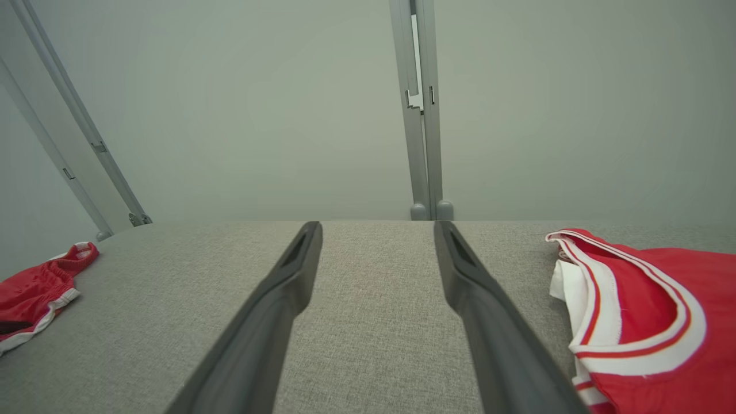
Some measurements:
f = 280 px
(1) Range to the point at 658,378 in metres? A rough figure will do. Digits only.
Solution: 0.13
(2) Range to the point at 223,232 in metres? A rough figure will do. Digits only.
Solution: 0.42
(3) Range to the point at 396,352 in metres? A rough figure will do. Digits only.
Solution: 0.20
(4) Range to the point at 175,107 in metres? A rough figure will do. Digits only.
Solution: 0.65
